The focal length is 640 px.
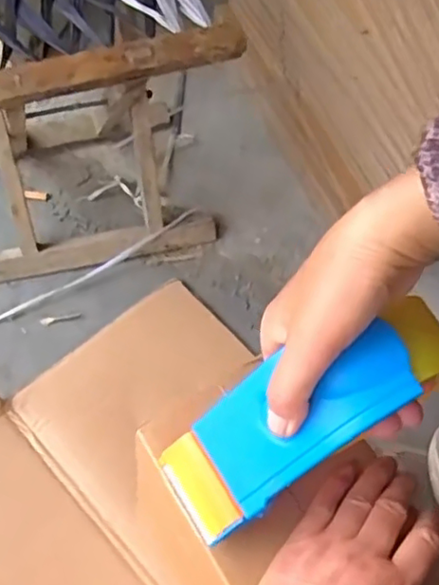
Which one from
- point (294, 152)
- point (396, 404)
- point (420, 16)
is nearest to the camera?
point (396, 404)

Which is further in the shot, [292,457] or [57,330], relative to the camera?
[57,330]

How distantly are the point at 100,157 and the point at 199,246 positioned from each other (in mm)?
177

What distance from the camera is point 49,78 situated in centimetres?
50.5

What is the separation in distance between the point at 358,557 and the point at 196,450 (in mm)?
107

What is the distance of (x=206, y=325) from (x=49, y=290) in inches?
7.06

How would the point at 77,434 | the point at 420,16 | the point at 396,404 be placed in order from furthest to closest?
the point at 77,434 > the point at 420,16 > the point at 396,404

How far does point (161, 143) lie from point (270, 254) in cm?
22.3

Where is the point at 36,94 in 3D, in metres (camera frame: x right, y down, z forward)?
(-0.141, -0.152, 0.504)

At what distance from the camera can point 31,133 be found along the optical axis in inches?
31.43

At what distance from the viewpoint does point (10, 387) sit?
661mm

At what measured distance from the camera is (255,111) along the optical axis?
81.0cm

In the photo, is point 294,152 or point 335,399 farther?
point 294,152

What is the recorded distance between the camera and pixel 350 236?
0.973 ft

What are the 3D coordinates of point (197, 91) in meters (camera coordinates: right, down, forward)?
(-0.028, -0.249, 0.820)

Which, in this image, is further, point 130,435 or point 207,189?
point 207,189

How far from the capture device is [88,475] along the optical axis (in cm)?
61.2

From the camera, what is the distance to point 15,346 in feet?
2.247

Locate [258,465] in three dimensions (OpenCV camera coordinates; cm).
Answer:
(2.1, 9.3, 33.9)

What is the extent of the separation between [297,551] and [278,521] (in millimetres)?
34

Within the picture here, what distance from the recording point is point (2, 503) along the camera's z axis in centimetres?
58.6

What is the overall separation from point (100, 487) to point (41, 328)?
191 millimetres

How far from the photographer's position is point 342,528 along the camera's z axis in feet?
1.194
